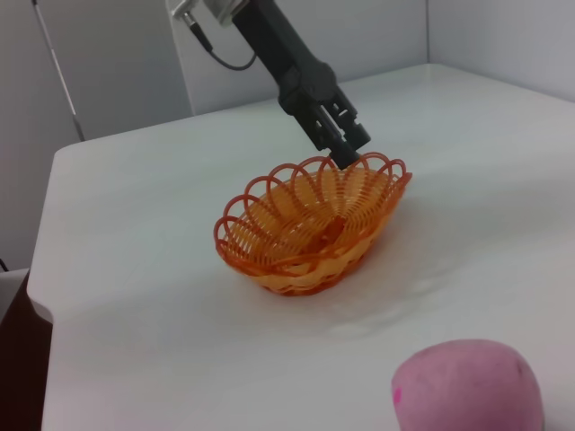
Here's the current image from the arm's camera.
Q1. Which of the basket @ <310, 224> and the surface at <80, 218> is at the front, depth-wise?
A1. I'd say the basket @ <310, 224>.

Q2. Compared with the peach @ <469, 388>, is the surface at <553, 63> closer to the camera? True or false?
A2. false

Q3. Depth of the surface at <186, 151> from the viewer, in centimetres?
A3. About 66.6 centimetres.

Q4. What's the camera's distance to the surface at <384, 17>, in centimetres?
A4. I'd say 80.8 centimetres.

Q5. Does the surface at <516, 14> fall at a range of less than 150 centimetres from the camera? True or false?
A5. true

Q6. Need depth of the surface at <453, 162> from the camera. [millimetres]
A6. Estimated at 519 millimetres.

